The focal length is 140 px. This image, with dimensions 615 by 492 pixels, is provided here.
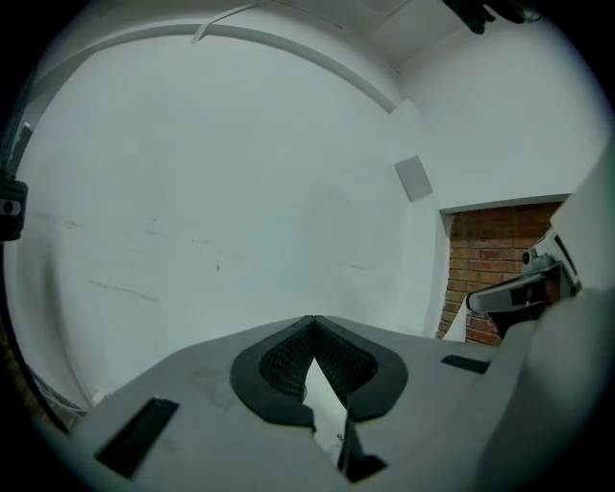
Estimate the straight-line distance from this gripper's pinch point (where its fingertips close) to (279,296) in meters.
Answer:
0.311

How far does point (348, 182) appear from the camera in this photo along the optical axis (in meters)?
0.510

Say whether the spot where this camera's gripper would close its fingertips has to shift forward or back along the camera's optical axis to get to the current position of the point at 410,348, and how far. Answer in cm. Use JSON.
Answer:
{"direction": "back", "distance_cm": 6.2}

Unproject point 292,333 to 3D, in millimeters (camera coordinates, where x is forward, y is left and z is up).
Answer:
(75, 10, -50)

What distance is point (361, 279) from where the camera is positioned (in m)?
0.530

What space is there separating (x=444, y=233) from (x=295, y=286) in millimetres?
820

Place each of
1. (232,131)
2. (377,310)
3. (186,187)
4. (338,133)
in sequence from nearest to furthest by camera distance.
(186,187) < (232,131) < (338,133) < (377,310)

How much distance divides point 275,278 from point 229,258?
13.2 cm

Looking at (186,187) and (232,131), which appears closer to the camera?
(186,187)

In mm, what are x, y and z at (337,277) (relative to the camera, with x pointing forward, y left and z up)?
(481, -96, -105)

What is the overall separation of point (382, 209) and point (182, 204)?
0.715 m

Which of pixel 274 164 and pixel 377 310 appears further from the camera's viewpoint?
pixel 377 310

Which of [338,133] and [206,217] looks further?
[338,133]

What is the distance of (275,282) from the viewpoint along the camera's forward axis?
38.9 centimetres

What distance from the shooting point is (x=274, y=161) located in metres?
0.388

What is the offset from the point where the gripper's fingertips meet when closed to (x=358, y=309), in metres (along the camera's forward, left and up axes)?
(0.414, -0.185, -0.195)

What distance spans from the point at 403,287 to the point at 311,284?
525 mm

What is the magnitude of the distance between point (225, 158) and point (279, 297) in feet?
1.367

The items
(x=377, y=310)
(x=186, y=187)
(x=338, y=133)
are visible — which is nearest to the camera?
(x=186, y=187)

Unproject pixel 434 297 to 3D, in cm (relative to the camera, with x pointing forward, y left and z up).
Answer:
(56.0, -61.5, -25.1)

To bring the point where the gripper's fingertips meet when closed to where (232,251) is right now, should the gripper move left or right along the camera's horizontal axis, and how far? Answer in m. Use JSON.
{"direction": "left", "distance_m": 0.204}

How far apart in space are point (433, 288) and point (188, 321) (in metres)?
0.940

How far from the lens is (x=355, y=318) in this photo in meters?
0.515

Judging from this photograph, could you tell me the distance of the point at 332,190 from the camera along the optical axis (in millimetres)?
478

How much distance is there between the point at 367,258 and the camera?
0.546 meters

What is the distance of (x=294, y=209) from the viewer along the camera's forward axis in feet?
1.369

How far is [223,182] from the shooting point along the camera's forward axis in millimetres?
329
